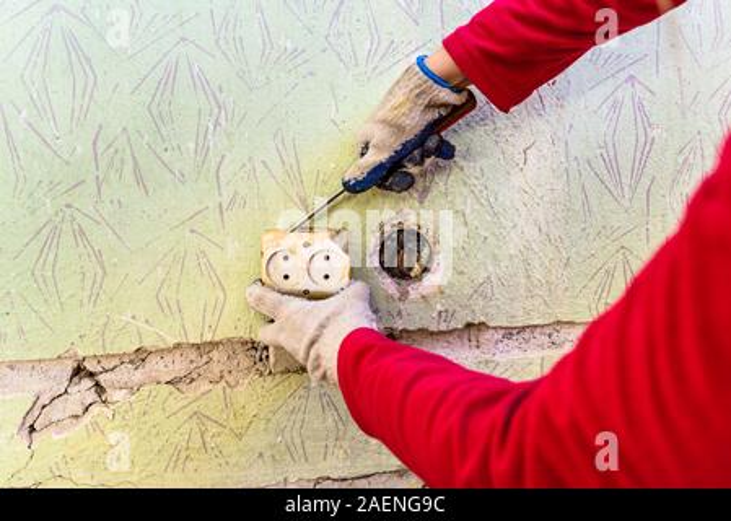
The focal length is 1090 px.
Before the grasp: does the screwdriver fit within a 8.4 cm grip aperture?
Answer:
yes
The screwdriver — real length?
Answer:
My estimate is 21.9 cm.
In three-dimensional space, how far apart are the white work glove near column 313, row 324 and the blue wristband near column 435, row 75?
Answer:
It comes to 26.3 cm.
